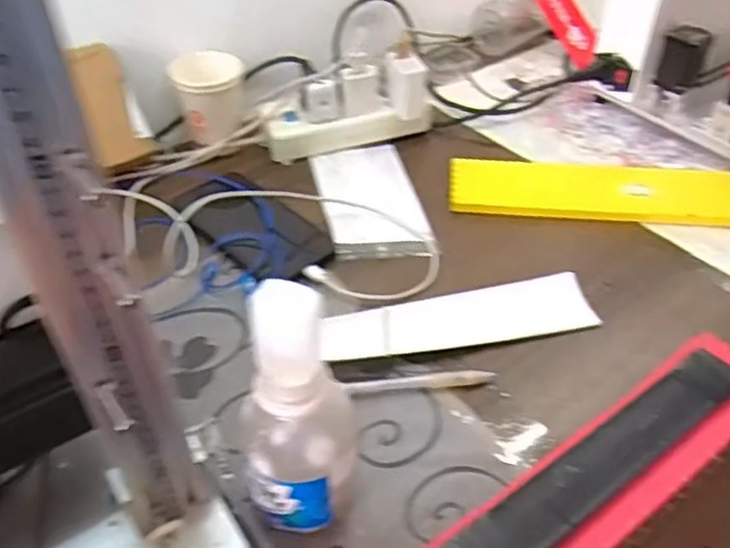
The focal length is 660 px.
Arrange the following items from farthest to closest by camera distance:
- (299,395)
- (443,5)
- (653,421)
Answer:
(443,5)
(653,421)
(299,395)

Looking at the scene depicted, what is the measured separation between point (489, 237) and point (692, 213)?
0.21m

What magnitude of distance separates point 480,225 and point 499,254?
4.8cm

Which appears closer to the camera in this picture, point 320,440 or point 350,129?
point 320,440

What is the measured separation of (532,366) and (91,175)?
36.7 centimetres

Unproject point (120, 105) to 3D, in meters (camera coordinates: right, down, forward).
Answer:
(-0.240, -0.165, 0.654)

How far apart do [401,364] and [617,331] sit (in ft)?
0.60

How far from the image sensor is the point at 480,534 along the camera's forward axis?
1.297ft

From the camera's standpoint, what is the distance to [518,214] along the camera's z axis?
670mm

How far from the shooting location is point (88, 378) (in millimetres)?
308

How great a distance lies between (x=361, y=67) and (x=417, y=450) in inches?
16.99

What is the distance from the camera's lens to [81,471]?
44.9cm

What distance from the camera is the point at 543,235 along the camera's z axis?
641mm

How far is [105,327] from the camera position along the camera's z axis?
0.29 m

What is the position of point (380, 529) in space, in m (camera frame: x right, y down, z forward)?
(0.010, 0.163, 0.420)

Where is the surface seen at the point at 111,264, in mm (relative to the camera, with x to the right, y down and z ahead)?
(-106, -4, 279)

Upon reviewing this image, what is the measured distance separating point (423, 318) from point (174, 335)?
0.20m

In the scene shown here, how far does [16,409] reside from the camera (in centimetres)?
35.8

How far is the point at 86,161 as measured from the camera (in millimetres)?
248

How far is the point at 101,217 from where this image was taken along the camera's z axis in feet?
0.88

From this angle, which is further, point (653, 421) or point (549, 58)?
point (549, 58)

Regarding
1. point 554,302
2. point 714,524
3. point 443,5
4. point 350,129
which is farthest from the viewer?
point 714,524

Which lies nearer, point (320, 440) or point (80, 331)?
point (80, 331)
